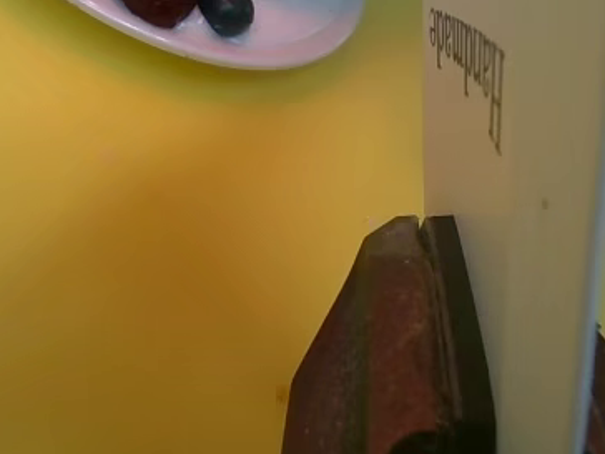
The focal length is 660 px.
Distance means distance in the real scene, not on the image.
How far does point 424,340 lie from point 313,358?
1.3 centimetres

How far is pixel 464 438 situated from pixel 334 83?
14.2cm

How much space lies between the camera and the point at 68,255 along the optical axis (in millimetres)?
120

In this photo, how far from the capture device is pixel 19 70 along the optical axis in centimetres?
13.3

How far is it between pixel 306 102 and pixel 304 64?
0.045 ft

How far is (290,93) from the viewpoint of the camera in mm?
174

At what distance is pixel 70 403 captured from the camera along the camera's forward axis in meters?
0.110

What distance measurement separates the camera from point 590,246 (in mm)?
47

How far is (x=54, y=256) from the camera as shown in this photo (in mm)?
119

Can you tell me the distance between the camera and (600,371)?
0.205ft

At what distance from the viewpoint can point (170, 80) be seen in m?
0.153

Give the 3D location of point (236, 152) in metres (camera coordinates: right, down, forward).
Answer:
(-0.015, -0.017, 0.154)

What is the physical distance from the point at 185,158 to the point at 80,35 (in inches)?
1.36

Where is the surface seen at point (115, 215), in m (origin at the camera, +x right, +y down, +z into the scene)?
(-0.035, -0.002, 0.128)
